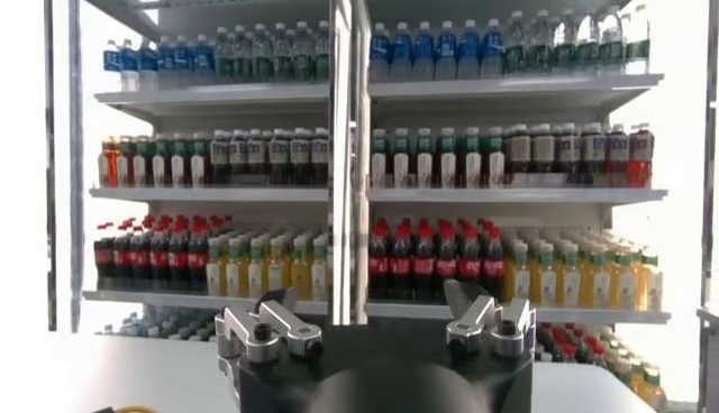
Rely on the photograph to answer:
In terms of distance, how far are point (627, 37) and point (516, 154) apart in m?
0.494

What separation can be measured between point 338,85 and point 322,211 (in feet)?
1.953

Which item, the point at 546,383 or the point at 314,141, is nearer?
the point at 546,383

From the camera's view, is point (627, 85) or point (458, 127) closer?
point (627, 85)

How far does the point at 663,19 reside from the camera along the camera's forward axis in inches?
46.93

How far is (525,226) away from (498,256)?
41.1 cm

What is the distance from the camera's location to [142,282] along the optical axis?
1.291m

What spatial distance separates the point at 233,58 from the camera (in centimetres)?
127.8

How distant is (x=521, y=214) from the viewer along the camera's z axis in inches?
56.98

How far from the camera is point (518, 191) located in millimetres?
1105

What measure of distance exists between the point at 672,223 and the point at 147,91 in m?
1.804

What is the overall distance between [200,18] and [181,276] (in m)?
1.131

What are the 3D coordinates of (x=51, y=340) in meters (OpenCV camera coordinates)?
(-0.582, 0.241, 0.689)

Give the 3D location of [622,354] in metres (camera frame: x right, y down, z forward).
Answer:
(0.771, 0.425, 1.098)

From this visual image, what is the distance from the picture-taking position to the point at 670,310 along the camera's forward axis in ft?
3.450

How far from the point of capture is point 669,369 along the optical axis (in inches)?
45.46

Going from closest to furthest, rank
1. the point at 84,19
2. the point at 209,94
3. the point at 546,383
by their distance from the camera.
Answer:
1. the point at 546,383
2. the point at 209,94
3. the point at 84,19

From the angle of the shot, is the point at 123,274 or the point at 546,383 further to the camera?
the point at 123,274

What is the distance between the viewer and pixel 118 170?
1318 millimetres

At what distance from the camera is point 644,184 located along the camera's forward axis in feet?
3.559

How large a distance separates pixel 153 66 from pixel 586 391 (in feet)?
5.085

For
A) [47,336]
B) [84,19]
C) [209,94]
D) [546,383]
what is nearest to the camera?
[546,383]

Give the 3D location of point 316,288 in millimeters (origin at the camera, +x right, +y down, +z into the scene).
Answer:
(-151, 248, 1188)
